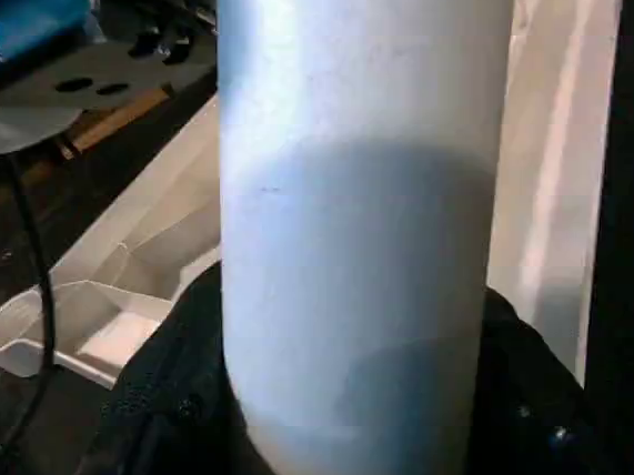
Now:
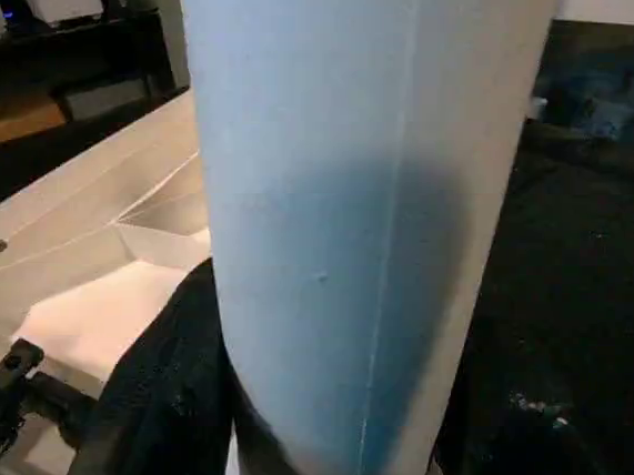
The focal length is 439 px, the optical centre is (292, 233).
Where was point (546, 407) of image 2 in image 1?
on the gripper
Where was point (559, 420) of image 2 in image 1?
on the gripper
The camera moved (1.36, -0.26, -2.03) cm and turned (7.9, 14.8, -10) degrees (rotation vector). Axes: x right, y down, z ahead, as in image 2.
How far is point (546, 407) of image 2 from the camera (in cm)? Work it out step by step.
Match in image 1: it moves with the camera, so can't triangulate
Depth by eye ~ 5.7 cm
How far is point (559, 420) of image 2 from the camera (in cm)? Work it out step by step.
Match in image 1: it moves with the camera, so can't triangulate
Depth by eye ~ 5.6 cm
